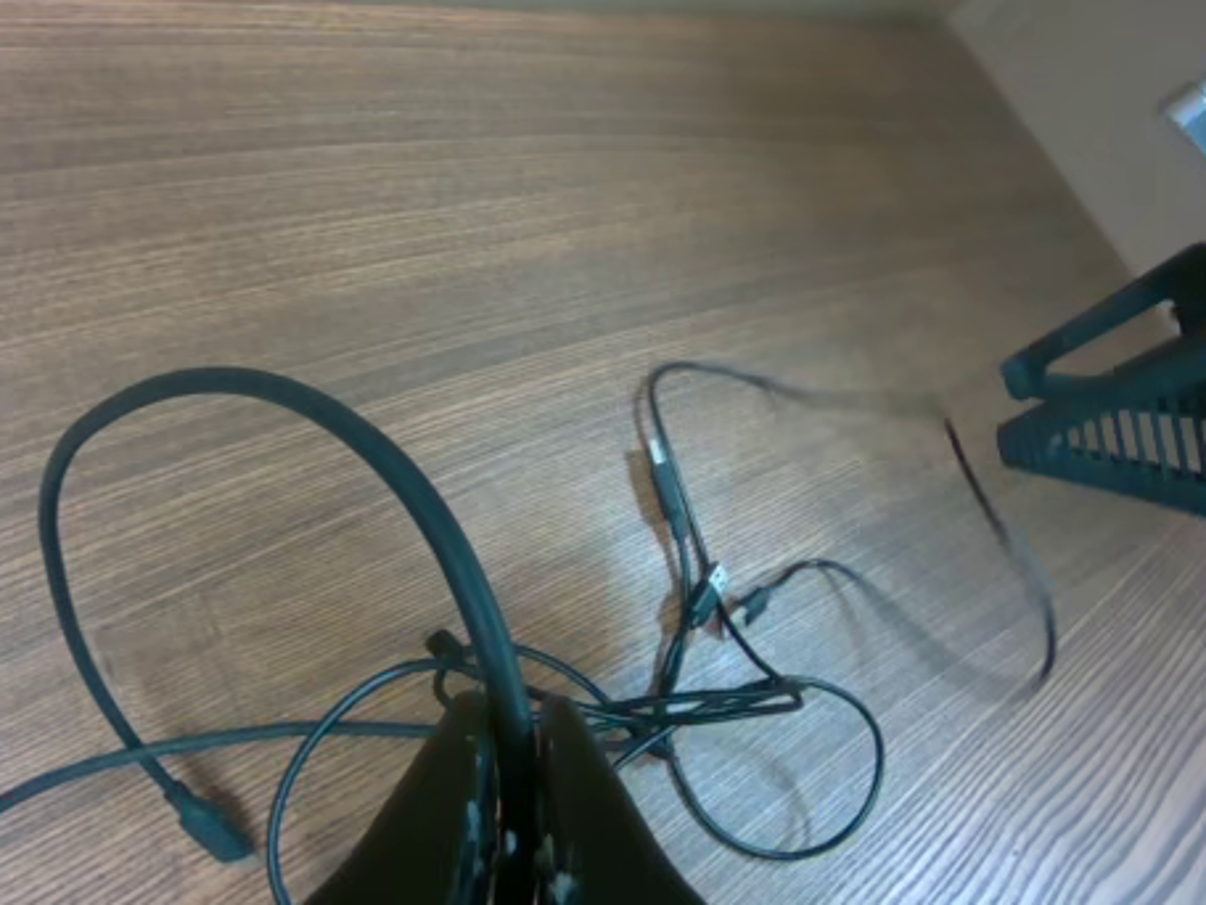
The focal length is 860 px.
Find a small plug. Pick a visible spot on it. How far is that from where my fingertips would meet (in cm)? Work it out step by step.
Where the fingertips would meet: at (514, 734), depth: about 9.5 cm
Small plug: at (207, 824), depth: about 27.2 cm
Forward = object depth - fingertip depth = 27.2 - 9.5 = 17.7 cm
Right of the fingertips: about -10.0 cm
Down from the fingertips: about 9.2 cm
Total distance = sqrt(forward^2 + right^2 + down^2) = sqrt(17.7^2 + (-10.0)^2 + 9.2^2) = 22.3 cm
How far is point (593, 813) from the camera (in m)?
0.07
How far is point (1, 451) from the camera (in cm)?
29.3
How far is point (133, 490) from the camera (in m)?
0.31
